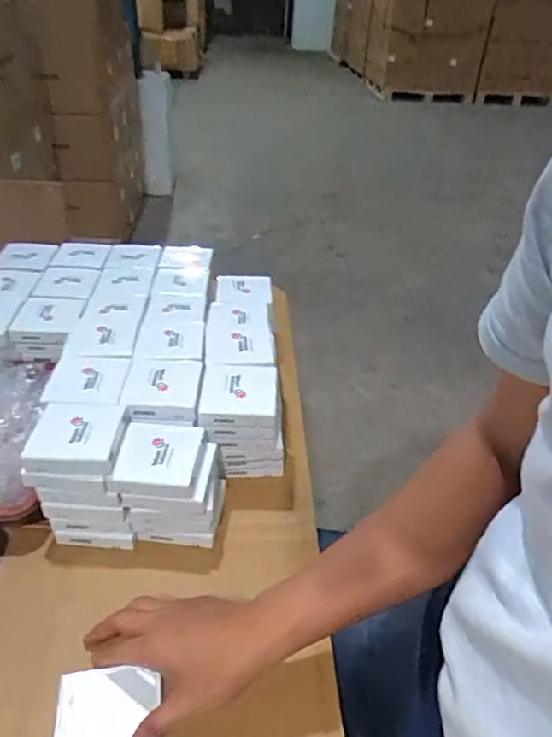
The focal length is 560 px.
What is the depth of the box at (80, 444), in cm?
58.2
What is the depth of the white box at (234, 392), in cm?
65.5
